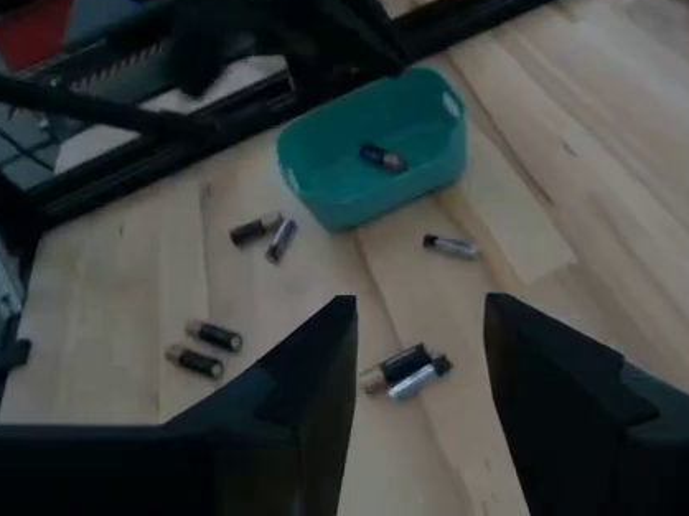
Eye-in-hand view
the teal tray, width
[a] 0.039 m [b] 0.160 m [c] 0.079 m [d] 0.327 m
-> [b]
